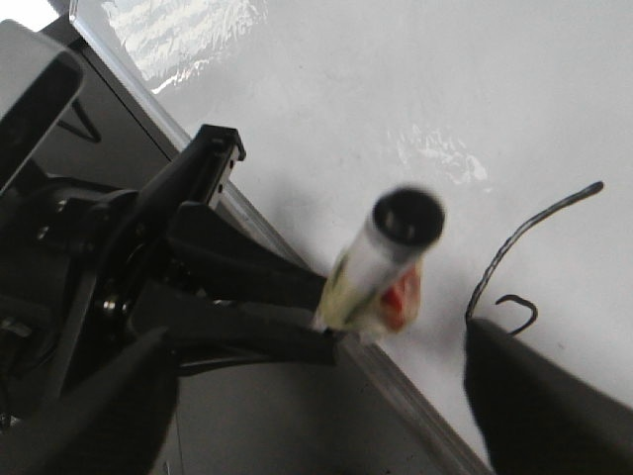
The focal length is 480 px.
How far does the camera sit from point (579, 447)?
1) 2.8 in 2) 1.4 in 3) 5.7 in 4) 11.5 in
1) 2.8 in
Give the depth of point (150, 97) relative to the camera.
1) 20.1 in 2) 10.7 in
1) 20.1 in
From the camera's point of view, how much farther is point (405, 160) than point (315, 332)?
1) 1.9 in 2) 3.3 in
2) 3.3 in
